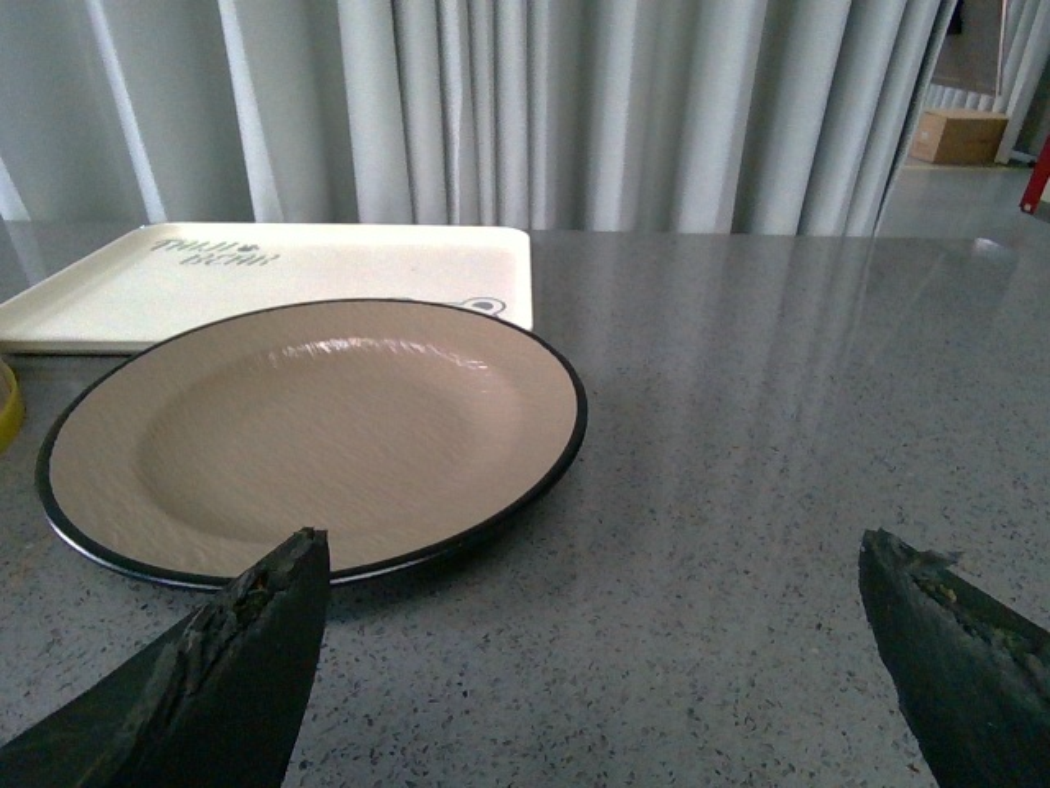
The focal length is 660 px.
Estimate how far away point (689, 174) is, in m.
0.699
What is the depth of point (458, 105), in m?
0.630
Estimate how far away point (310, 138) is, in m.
0.676
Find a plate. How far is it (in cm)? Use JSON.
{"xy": [314, 429], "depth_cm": 32.2}
